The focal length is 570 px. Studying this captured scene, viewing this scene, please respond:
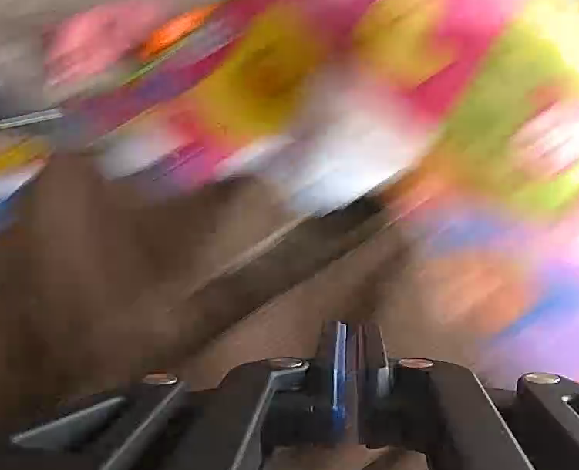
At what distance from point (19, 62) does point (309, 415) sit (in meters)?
1.192

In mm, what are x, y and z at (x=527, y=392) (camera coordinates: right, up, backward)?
(37, -25, -82)

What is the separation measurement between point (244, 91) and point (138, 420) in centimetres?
82.3

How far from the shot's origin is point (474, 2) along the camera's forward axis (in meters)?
0.595

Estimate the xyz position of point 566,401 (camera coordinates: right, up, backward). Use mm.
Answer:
(42, -26, -79)

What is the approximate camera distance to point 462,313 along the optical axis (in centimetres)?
37.1

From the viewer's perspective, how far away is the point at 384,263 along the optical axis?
369 millimetres

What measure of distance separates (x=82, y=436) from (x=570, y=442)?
0.229 ft

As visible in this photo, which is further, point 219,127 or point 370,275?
point 219,127

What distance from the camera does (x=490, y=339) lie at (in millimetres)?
349

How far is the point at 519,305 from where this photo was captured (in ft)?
1.224

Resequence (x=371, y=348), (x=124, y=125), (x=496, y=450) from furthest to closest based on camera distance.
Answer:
1. (x=124, y=125)
2. (x=371, y=348)
3. (x=496, y=450)

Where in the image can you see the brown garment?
(52, 304)

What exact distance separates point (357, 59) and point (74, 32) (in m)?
0.652

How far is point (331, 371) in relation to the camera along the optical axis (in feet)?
0.344

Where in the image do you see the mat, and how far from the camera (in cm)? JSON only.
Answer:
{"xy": [415, 88], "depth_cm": 66.0}

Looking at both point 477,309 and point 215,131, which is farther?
point 215,131

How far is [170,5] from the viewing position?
1329 mm

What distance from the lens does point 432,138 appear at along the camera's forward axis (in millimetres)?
672
